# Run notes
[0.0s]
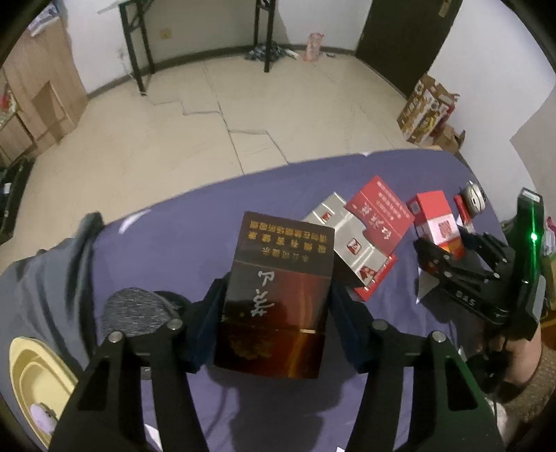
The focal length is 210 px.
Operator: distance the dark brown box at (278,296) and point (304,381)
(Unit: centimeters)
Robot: The dark brown box at (278,296) and point (304,381) sit about 12.2 cm from each other.
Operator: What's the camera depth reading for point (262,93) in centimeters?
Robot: From where the picture was taken, point (262,93) is about 106.6 cm away.
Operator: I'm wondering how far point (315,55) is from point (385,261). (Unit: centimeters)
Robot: The straight-line distance between point (385,261) and point (315,55) is 190.6 cm.
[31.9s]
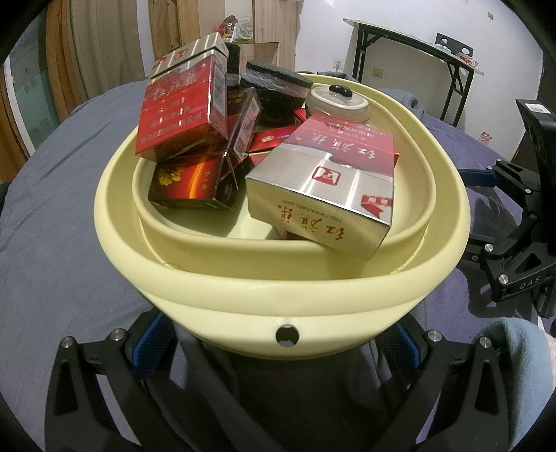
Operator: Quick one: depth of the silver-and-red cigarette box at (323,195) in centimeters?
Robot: In this image, the depth of the silver-and-red cigarette box at (323,195) is roughly 7.3 cm.
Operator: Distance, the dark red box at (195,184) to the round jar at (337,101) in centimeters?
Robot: Measured in 3D, the distance from the dark red box at (195,184) to the round jar at (337,101) is 10.3 cm.
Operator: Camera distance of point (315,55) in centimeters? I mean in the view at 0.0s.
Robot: Point (315,55) lies at roughly 133.6 cm from the camera.
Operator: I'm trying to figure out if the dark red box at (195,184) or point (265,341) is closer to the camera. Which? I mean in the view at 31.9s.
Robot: Between the dark red box at (195,184) and point (265,341), the one closer to the camera is point (265,341).
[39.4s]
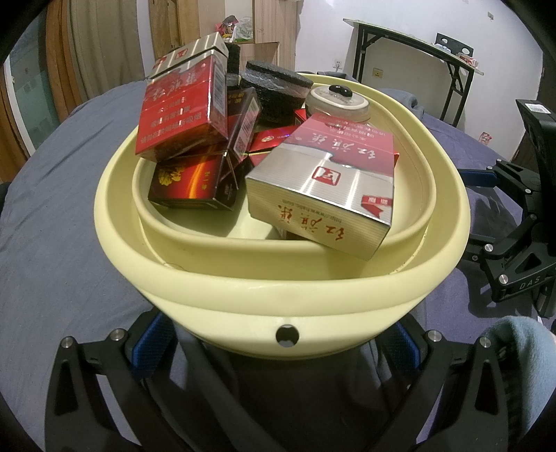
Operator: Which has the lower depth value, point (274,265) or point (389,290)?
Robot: Depth-wise, of point (274,265) and point (389,290), the nearer is point (389,290).
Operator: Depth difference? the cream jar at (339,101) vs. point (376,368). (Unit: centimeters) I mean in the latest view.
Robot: Compared with point (376,368), the cream jar at (339,101) is farther from the lens by 3.1 cm.
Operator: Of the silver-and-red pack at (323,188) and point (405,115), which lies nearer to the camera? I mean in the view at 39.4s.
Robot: Comparing the silver-and-red pack at (323,188) and point (405,115), the smaller distance from the camera belongs to the silver-and-red pack at (323,188).
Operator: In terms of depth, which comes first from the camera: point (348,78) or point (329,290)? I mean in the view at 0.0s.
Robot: Of point (348,78) and point (329,290), the camera is closer to point (329,290).
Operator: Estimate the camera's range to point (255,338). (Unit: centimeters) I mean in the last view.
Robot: The scene depth at point (255,338) is 6.4 cm.
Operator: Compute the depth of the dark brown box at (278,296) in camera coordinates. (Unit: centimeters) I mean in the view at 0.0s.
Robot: The dark brown box at (278,296) lies at roughly 10.0 cm from the camera.
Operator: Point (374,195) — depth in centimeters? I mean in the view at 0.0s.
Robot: Point (374,195) appears at a camera distance of 17.0 cm.
